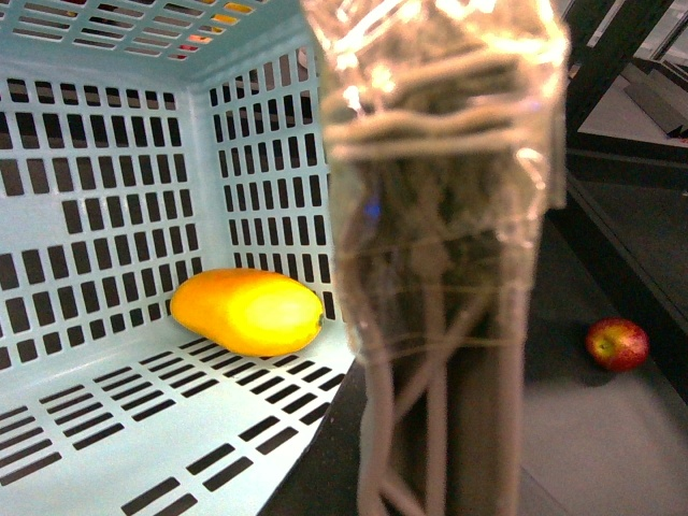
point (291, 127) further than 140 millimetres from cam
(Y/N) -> Y
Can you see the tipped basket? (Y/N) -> Y
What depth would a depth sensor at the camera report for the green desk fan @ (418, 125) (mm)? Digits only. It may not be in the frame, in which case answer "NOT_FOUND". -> NOT_FOUND
